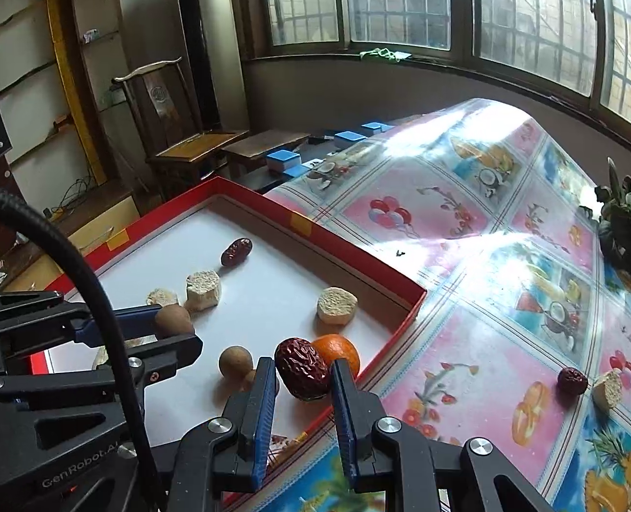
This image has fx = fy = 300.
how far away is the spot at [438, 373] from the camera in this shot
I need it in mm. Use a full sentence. The spot at [438, 373] has a depth from the camera of 183 mm.
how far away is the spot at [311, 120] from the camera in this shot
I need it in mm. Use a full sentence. The spot at [311, 120] has a depth from the camera of 1614 mm.
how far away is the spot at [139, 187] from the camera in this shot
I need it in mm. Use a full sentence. The spot at [139, 187] has a depth from the camera of 1637 mm.
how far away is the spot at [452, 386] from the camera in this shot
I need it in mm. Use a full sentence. The spot at [452, 386] has a depth from the camera of 174 mm.
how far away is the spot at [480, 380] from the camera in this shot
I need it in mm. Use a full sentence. The spot at [480, 380] has a depth from the camera of 175 mm.
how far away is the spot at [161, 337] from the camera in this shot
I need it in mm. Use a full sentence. The spot at [161, 337] has a depth from the camera of 149 mm.
